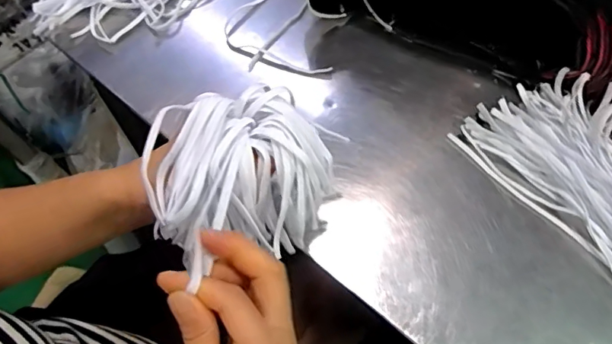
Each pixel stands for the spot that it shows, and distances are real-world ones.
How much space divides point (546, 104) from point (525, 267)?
16.3 centimetres

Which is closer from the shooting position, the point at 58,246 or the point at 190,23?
the point at 58,246

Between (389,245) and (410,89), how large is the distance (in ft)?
0.564

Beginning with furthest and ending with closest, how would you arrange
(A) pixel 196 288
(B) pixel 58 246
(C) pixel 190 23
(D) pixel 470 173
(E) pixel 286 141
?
(C) pixel 190 23 > (D) pixel 470 173 > (B) pixel 58 246 > (E) pixel 286 141 > (A) pixel 196 288

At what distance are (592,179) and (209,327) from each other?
0.370 m

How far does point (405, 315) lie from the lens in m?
0.433

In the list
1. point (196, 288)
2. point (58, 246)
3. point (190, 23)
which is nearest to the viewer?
point (196, 288)

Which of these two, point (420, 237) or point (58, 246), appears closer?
point (58, 246)

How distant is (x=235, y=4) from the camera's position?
58.2cm

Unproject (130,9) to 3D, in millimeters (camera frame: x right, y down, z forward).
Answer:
(-203, -188, 571)

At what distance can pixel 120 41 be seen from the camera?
55.8 centimetres

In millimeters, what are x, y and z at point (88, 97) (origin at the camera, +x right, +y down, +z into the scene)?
(-573, -198, 1303)

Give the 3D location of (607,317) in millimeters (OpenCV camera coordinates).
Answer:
(259, 125, 424)

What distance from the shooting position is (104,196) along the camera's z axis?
36.3cm

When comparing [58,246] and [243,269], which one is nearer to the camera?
[243,269]

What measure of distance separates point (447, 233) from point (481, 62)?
7.82 inches

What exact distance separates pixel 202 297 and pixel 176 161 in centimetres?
9.9

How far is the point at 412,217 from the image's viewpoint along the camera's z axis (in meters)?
0.470

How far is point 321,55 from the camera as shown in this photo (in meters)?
0.564

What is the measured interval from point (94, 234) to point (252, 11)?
0.326 metres

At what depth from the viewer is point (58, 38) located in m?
0.560

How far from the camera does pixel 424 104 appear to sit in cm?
51.6

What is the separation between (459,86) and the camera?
53.0cm
